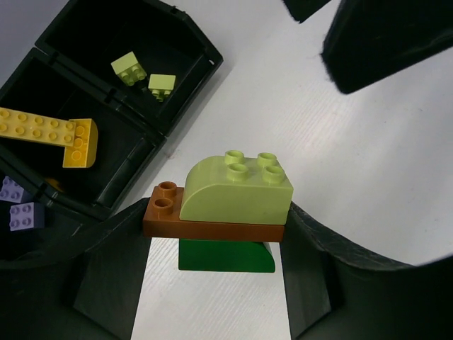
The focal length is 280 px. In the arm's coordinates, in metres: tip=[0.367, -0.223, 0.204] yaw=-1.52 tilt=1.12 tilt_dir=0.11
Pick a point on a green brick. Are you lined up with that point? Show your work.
Green brick: pixel (231, 188)
Where the gripper would land if lowered straight down: (213, 205)
Offset right in the image ≈ 0.013 m
Offset up in the image ≈ 0.002 m
Image right, in the arm's axes = (cos(yaw), sin(yaw)) = (cos(-1.52), sin(-1.52)) = (0.051, -0.999)
Image up, in the arm's axes = (-sin(yaw), cos(yaw)) = (0.999, 0.051)
Move = offset right × image right + offset up × image up = 0.013 × (0.051, -0.999) + 0.002 × (0.999, 0.051) = (0.003, -0.013) m
Target = tip + move = (0.367, -0.223) + (0.003, -0.013) = (0.370, -0.236) m
Distance to move = √(0.003² + (-0.013)²) = 0.013 m
Lined up (within 0.02 m)? 0.013 < 0.02, so yes
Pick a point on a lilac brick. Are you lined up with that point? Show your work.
Lilac brick: pixel (27, 216)
Where the gripper would land if lowered straight down: (213, 205)
Offset right in the image ≈ -0.262 m
Offset up in the image ≈ 0.010 m (measured in the arm's xy plane; from this camera angle, the point appears below the landing spot)
Image right, in the arm's axes = (cos(yaw), sin(yaw)) = (cos(-1.52), sin(-1.52)) = (0.051, -0.999)
Image up, in the arm's axes = (-sin(yaw), cos(yaw)) = (0.999, 0.051)
Move = offset right × image right + offset up × image up = -0.262 × (0.051, -0.999) + 0.010 × (0.999, 0.051) = (-0.003, 0.262) m
Target = tip + move = (0.367, -0.223) + (-0.003, 0.262) = (0.364, 0.039) m
Distance to move = √((-0.003)² + 0.262²) = 0.262 m
Lined up (within 0.02 m)? 0.262 ≥ 0.02, so no
